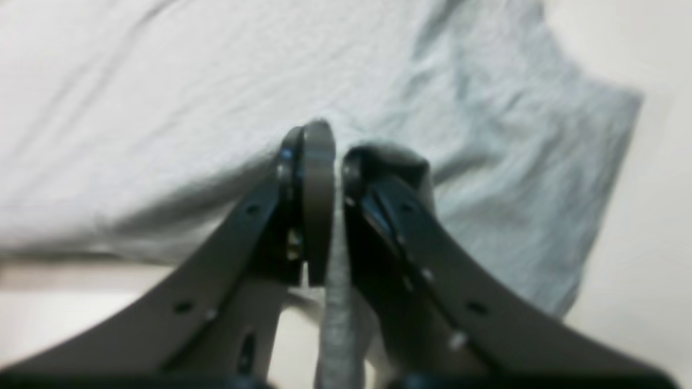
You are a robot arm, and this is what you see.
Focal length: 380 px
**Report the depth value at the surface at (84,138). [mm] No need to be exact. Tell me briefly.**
About 329 mm from the camera.

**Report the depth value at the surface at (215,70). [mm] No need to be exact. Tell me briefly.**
About 301 mm from the camera.

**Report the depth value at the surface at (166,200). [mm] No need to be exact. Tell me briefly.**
About 259 mm from the camera.

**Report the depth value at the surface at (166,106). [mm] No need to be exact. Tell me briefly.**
About 306 mm from the camera.

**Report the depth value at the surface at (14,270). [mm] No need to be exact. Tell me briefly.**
About 305 mm from the camera.

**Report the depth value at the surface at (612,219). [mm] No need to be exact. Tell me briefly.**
About 179 mm from the camera.

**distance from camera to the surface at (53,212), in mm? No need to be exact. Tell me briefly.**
About 303 mm.

